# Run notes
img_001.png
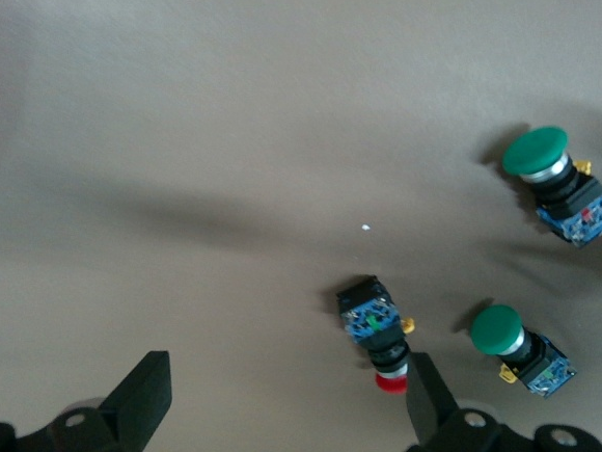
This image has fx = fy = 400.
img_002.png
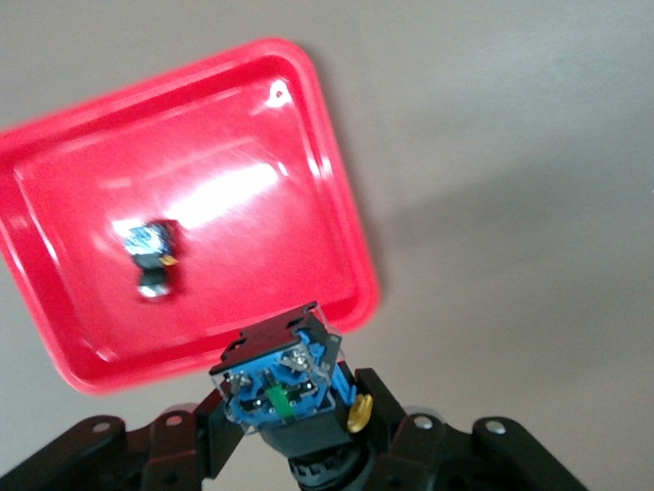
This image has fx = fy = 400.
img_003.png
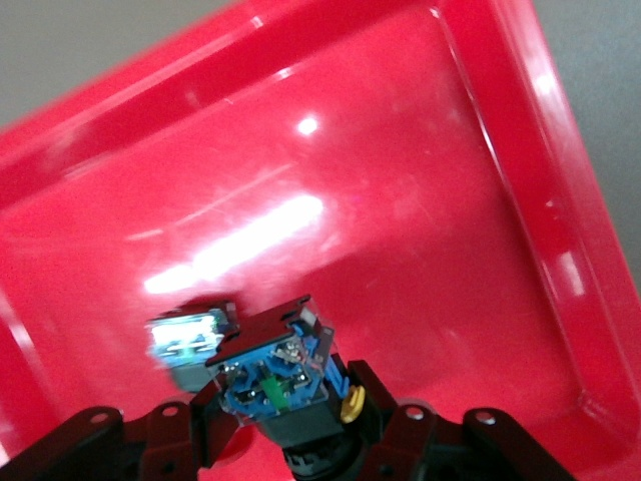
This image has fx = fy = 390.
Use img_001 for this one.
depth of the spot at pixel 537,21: 24 cm
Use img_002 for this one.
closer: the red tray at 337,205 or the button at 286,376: the button
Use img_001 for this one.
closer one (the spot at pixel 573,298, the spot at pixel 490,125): the spot at pixel 490,125
